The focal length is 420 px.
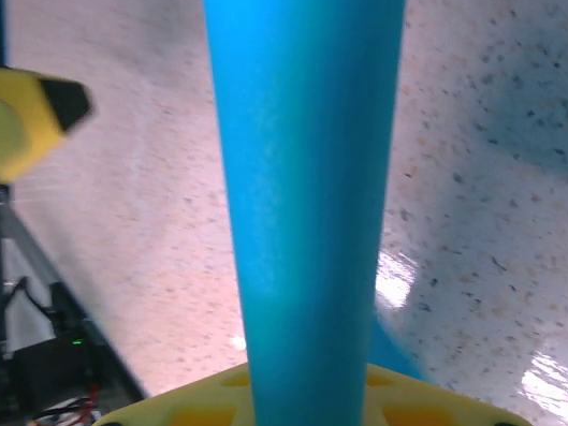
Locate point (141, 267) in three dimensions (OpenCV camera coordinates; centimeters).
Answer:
(-11.4, 4.4, 34.0)

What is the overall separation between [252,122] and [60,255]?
1.648ft

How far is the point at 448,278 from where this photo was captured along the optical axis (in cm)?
16.0

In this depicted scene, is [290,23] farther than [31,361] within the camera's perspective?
No

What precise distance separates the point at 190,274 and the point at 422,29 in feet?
0.684

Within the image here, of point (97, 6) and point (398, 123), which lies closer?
point (398, 123)

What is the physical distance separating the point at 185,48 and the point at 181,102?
0.032m

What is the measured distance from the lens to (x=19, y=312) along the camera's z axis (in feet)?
1.961

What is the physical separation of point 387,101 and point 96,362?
452 millimetres

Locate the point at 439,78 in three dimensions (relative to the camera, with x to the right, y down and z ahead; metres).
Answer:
(0.057, -0.049, 0.152)

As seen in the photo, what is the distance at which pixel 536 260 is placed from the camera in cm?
13.7

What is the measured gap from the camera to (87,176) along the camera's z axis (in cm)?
38.9

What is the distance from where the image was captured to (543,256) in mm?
136

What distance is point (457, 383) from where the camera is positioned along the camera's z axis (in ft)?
0.535

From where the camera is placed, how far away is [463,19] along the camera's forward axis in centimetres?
14.4

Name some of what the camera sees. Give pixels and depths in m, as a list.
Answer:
- sheet (299, 175): 0.041 m

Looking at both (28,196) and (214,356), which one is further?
(28,196)

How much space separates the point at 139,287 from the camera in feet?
1.142
